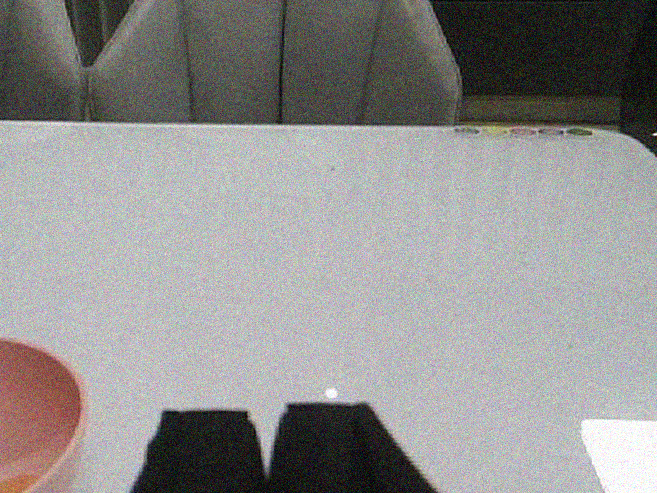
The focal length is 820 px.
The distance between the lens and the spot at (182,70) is 1.036 metres.
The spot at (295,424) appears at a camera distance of 0.105 metres.
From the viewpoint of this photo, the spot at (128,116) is 0.992 metres away.
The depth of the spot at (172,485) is 0.087 metres.
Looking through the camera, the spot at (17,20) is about 1.010 metres away.
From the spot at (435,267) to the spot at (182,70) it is 0.595 metres.
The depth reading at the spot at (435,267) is 0.555 metres.
